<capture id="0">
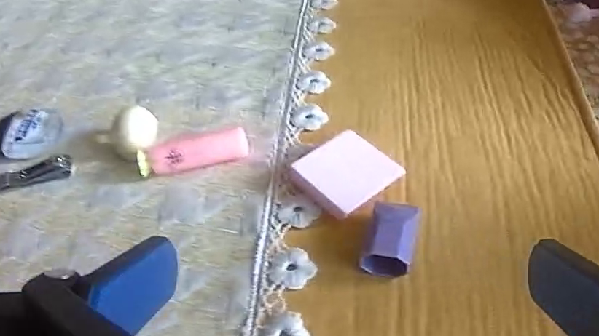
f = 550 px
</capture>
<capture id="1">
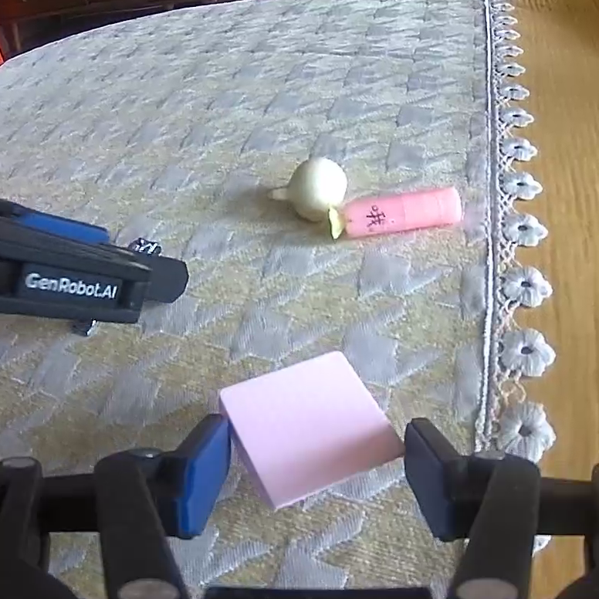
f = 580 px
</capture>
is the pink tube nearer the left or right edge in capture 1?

right

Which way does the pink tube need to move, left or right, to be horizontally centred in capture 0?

right

